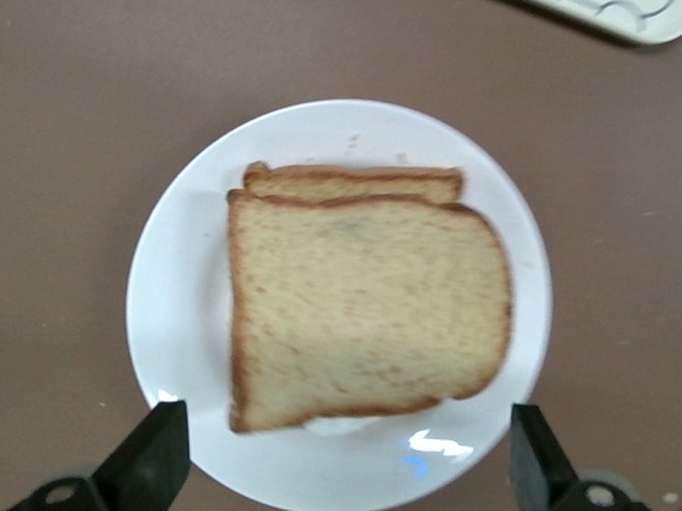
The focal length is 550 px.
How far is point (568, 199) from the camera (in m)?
0.343
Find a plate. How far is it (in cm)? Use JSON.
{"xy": [177, 287], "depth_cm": 28.8}
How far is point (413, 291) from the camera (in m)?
0.269
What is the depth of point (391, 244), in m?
0.269
